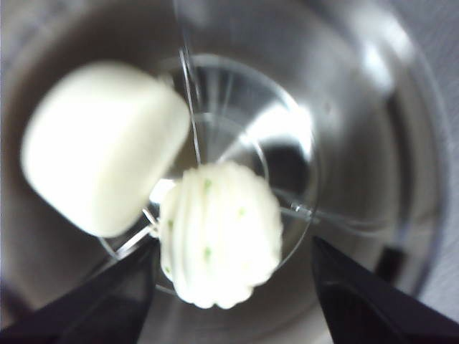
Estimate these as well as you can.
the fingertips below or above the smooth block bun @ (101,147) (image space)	below
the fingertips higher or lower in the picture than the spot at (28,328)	higher
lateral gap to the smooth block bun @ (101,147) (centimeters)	left by 4.4
